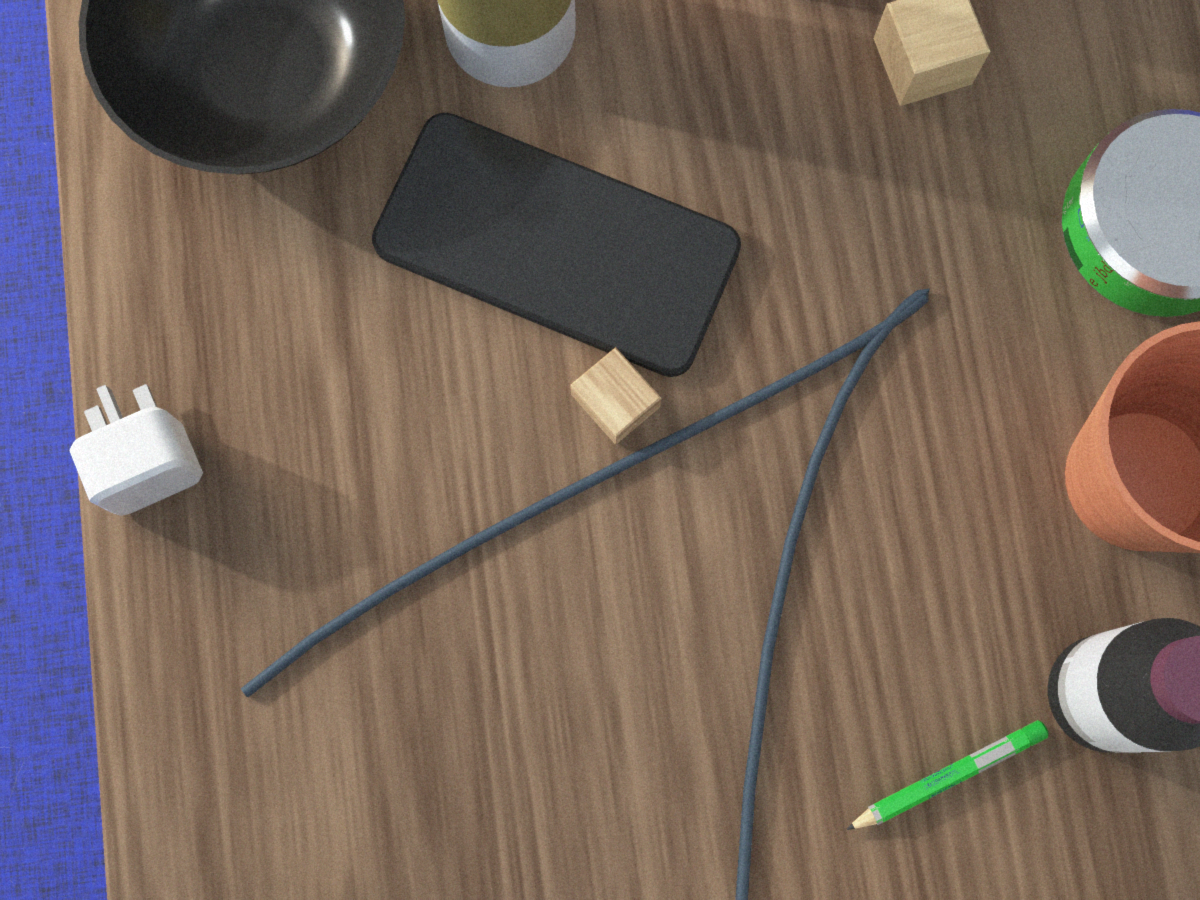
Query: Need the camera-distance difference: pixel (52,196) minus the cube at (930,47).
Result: It's 34.7 inches deeper.
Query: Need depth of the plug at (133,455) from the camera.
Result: 24.2 inches.
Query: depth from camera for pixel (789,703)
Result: It's roughly 25.0 inches from the lens.
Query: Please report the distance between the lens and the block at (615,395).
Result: About 25.3 inches from the camera.
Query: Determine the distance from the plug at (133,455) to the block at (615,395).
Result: roughly 7.8 inches
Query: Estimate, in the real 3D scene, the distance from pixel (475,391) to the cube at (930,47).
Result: They're about 9.7 inches apart.
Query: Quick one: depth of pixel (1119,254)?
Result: It's about 25.1 inches away.
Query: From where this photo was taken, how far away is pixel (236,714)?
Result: About 25.0 inches from the camera.
